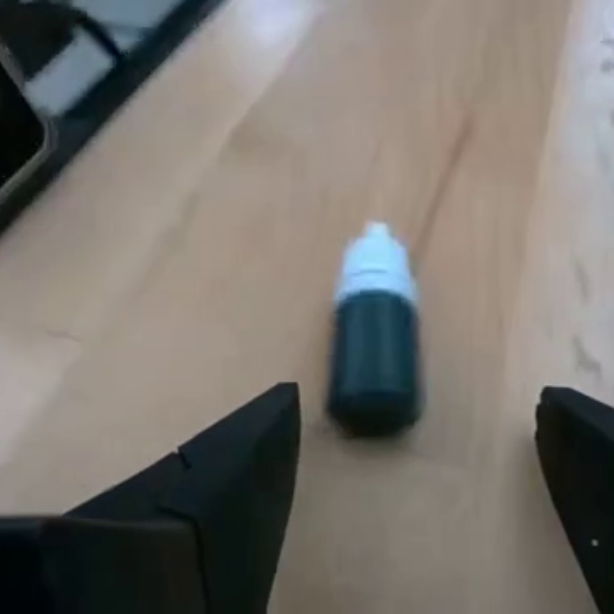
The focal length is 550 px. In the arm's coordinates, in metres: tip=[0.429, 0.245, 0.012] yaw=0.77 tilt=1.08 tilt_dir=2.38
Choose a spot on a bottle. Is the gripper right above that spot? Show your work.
Bottle: pixel (372, 403)
Where the gripper would land: (416, 404)
Error right in the image ~ -0.008 m
Error up in the image ~ -0.005 m
Image right, in the arm's axes = (cos(yaw), sin(yaw)) = (cos(0.77), sin(0.77)) = (0.718, 0.696)
Image up, in the arm's axes = (-sin(yaw), cos(yaw)) = (-0.696, 0.718)
Move = error right * image right + error up * image up = -0.008 * (0.718, 0.696) + (-0.005) * (-0.696, 0.718) = (-0.002, -0.009) m
Goal = tip + move = (0.429, 0.245) + (-0.002, -0.009) = (0.427, 0.236) m
Distance to move = sqrt((-0.002)**2 + (-0.009)**2) = 0.009 m
Lined up (within 0.02 m)? 0.009 < 0.02, so yes
